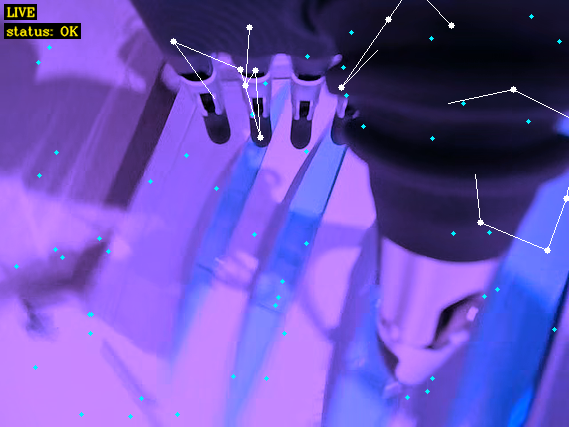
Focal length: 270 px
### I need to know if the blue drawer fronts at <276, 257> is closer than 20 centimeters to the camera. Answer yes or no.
no

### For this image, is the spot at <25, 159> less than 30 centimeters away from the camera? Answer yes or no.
no

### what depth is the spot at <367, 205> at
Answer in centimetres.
23.7 centimeters

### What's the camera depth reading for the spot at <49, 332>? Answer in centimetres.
43.3 centimeters

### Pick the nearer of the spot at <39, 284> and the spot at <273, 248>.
the spot at <273, 248>

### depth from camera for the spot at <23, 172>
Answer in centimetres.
45.6 centimeters

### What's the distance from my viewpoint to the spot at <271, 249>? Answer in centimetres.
27.5 centimeters

